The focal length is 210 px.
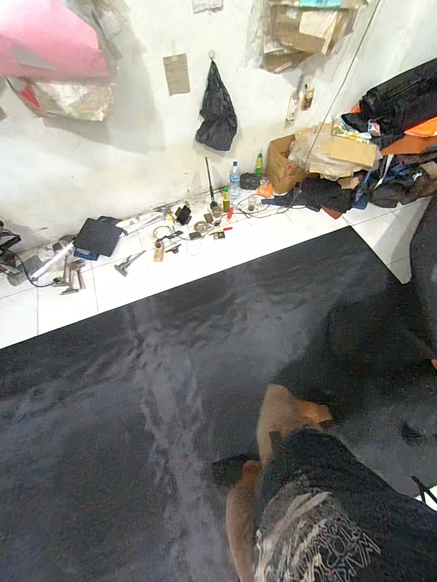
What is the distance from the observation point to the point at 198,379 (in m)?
1.300

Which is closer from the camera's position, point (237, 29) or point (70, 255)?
point (237, 29)

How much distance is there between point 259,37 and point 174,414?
207.4 cm

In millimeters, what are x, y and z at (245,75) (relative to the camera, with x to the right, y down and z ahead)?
(161, -1268, 1262)

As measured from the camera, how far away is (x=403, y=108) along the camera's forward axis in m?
1.520

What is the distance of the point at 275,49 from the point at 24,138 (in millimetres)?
1456

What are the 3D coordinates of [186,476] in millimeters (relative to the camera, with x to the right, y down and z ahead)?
(-160, 935, 1085)

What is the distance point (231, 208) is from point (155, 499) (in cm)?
185.7

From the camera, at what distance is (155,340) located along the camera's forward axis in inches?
55.72

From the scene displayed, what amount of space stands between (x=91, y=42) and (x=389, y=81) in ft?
6.118

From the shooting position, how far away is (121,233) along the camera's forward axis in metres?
1.708

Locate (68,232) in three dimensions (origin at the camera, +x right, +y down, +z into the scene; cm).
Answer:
(-121.9, -47.4, 174.5)

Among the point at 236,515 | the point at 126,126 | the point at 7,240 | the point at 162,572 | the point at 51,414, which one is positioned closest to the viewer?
the point at 236,515

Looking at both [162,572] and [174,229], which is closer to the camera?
[162,572]

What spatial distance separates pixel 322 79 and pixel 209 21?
83.3 centimetres

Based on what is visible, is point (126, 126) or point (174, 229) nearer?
point (126, 126)

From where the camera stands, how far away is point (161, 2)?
0.926 metres

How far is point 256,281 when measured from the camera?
1549mm

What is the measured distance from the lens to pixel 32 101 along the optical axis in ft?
3.034

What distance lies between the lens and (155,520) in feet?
3.158

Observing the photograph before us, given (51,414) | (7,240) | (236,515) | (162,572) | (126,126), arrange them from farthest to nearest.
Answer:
(7,240)
(126,126)
(51,414)
(162,572)
(236,515)

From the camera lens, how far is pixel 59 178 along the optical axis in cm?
145.5

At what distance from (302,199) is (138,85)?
1.284 m
